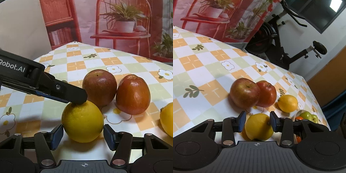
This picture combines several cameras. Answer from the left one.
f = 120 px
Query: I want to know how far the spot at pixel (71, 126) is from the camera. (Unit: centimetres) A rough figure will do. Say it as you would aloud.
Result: Twelve centimetres.
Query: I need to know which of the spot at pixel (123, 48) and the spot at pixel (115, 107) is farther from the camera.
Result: The spot at pixel (123, 48).
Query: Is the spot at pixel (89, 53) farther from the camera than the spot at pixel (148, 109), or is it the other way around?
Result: The spot at pixel (89, 53).
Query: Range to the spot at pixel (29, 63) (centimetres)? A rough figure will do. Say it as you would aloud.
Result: Eight centimetres.
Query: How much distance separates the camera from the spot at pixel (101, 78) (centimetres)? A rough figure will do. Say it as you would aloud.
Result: Twenty centimetres.
